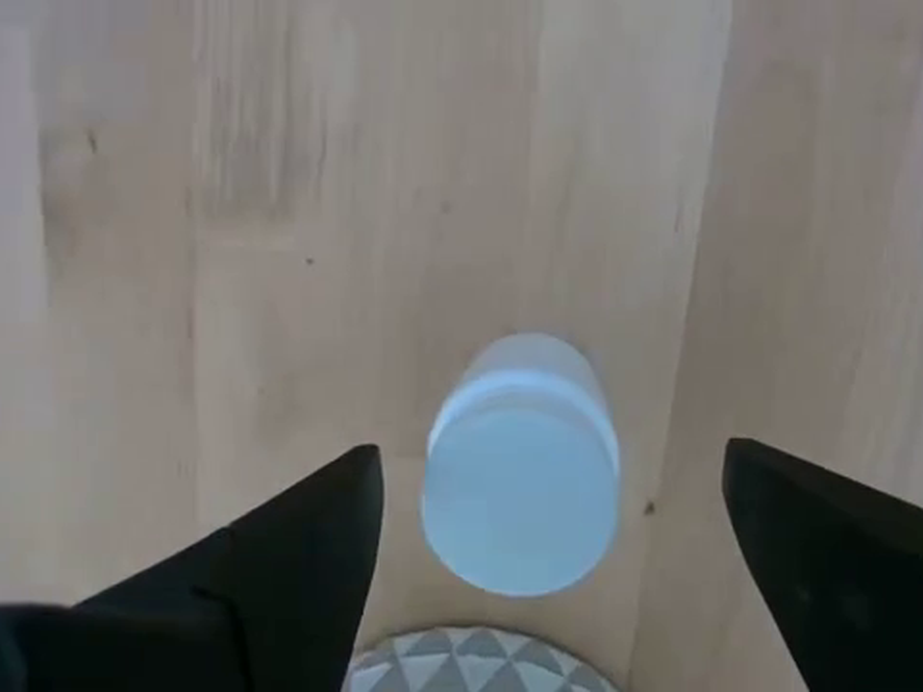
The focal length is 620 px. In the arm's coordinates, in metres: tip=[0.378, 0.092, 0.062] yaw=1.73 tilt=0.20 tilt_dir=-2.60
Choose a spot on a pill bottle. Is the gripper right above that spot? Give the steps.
Pill bottle: at (522, 462)
Going straight down, the gripper lands at: (548, 458)
Error right in the picture ≈ -0.004 m
Error up in the picture ≈ -0.001 m
Picture right, in the arm's axes = (cos(yaw), sin(yaw)) = (cos(1.73), sin(1.73)) = (-0.159, 0.987)
Picture up, in the arm's axes = (-sin(yaw), cos(yaw)) = (-0.987, -0.159)
Move = error right × picture right + error up × picture up = -0.004 × (-0.159, 0.987) + (-0.001) × (-0.987, -0.159) = (0.002, -0.004) m
Goal = tip + move = (0.378, 0.092) + (0.002, -0.004) = (0.380, 0.088) m
Length of the move = √(0.002² + (-0.004)²) = 0.004 m
Lined up (within 0.02 m)? 0.004 < 0.02, so yes
